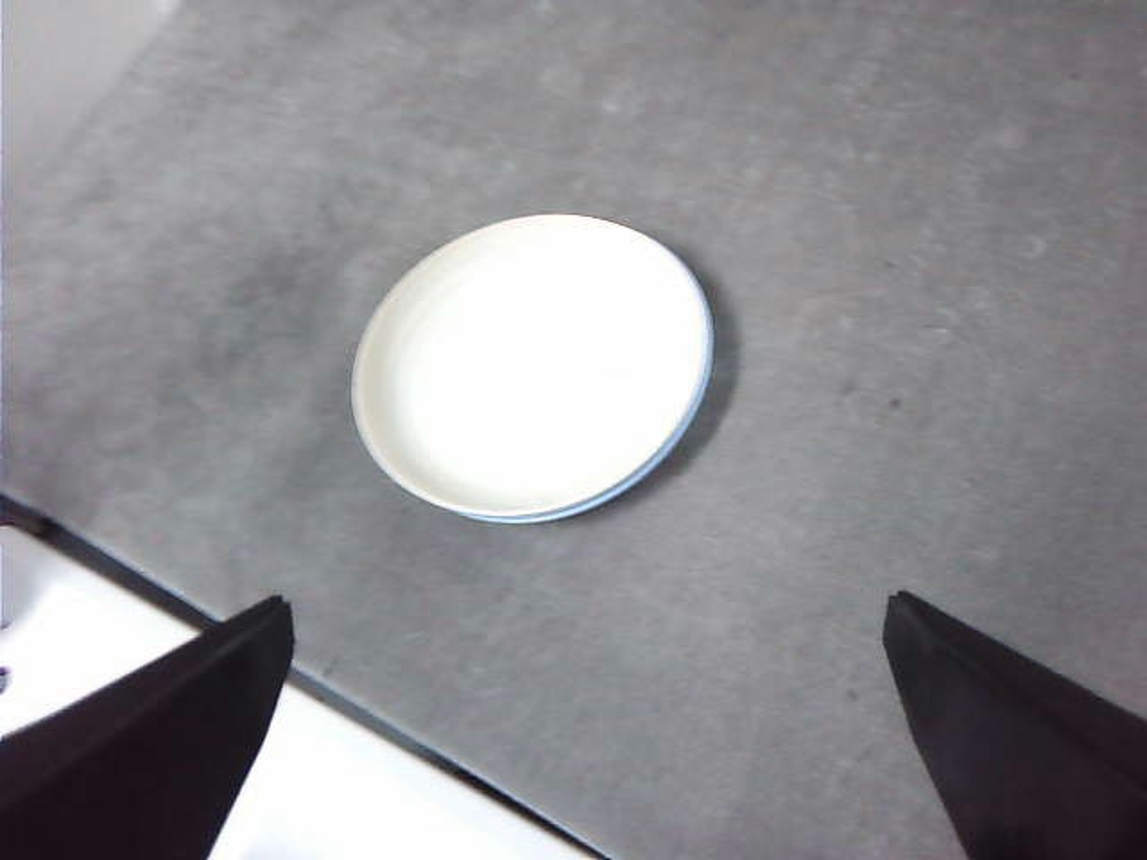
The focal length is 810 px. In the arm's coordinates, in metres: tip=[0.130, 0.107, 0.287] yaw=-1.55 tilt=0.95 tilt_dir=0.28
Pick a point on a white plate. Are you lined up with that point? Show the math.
White plate: at (529, 362)
Where the gripper would land if lowered straight down: (798, 810)
Error right in the image: about -0.124 m
Error up in the image: about 0.242 m
Image right, in the arm's axes = (cos(yaw), sin(yaw)) = (cos(-1.55), sin(-1.55)) = (0.021, -1.000)
Image up, in the arm's axes = (-sin(yaw), cos(yaw)) = (1.000, 0.021)
Move = error right * image right + error up * image up = -0.124 * (0.021, -1.000) + 0.242 * (1.000, 0.021) = (0.239, 0.129) m
New position = tip + move = (0.130, 0.107) + (0.239, 0.129) = (0.369, 0.236) m
Length of the move = sqrt(0.239^2 + 0.129^2) = 0.272 m
Lined up (within 0.02 m)? 0.272 >= 0.02, so no
